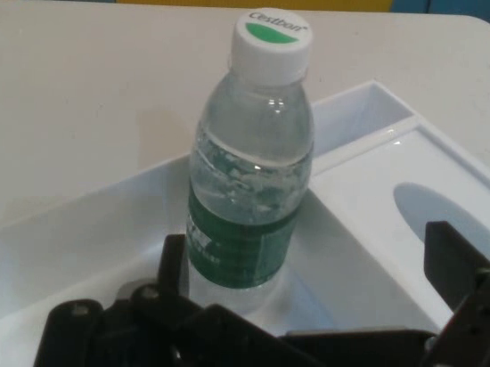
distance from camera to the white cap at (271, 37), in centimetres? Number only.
21.1

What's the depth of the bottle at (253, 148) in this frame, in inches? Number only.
9.4

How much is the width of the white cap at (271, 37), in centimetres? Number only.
3.0

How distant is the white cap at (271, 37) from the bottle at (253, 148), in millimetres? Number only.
51

